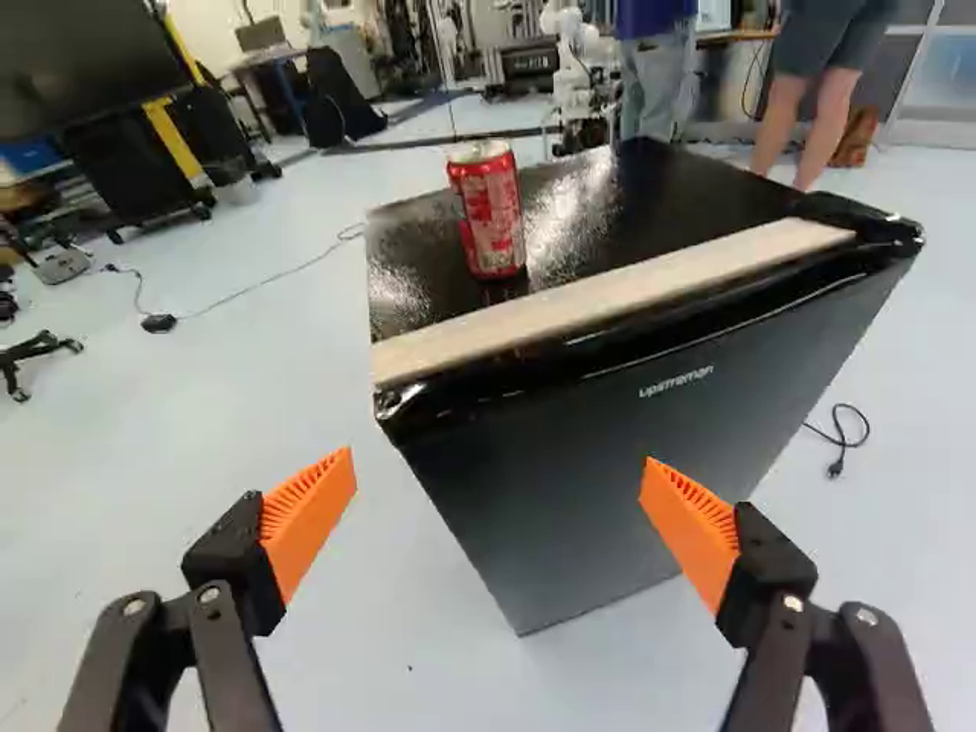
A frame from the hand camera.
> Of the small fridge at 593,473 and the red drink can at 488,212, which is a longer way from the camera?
the small fridge
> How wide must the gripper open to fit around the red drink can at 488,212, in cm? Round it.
around 5 cm
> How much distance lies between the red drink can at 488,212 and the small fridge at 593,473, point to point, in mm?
around 271 mm
